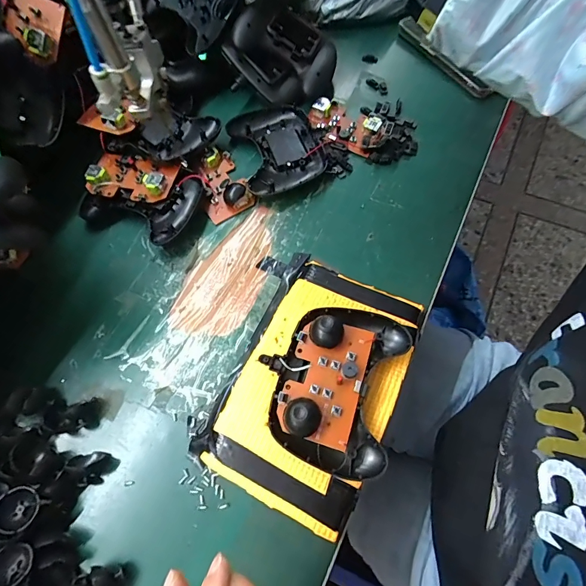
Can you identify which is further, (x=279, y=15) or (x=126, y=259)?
(x=279, y=15)

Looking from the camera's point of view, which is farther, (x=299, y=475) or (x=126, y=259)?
(x=126, y=259)

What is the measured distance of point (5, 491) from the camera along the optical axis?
0.270 metres

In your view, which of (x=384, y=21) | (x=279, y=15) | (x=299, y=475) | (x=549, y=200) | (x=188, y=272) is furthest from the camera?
(x=549, y=200)

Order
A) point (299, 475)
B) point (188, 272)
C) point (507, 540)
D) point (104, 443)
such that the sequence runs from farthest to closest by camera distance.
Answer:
point (188, 272) > point (104, 443) > point (299, 475) > point (507, 540)

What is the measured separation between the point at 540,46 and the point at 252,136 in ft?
0.910

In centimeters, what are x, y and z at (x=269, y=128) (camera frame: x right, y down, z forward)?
(-2.7, -19.0, 43.9)

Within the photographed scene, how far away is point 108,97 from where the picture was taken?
0.659 feet

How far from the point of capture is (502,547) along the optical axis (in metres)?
0.226

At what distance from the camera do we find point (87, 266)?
1.258 ft

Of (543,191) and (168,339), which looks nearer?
(168,339)

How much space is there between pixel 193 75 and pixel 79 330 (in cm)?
31.9

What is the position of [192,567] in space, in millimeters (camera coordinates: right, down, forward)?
(-71, 194, 269)

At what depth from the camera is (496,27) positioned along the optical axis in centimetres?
30.0

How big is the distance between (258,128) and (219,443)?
13.51 inches

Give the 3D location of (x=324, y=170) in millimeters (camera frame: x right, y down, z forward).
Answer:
(34, -131, 408)

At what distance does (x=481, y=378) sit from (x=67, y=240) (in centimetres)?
46.6

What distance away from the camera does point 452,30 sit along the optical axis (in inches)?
12.08

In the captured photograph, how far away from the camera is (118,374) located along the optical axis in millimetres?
333

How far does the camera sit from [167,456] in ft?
0.988

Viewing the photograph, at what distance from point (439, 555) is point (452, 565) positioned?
1.8 cm

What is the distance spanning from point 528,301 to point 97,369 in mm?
1222

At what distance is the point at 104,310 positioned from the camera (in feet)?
1.188
